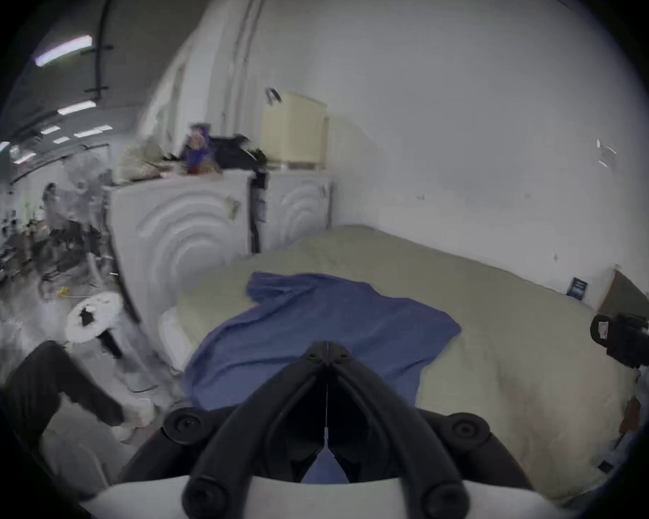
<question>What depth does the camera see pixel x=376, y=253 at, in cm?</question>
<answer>88.6 cm</answer>
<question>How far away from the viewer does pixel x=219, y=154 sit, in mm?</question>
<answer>761 mm</answer>
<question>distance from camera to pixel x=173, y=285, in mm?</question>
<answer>609 mm</answer>
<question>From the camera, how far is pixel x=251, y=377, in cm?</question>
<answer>32.3 cm</answer>
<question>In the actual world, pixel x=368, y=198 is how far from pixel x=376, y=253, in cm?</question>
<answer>54.2 cm</answer>
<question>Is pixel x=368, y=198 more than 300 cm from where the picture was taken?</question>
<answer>no</answer>
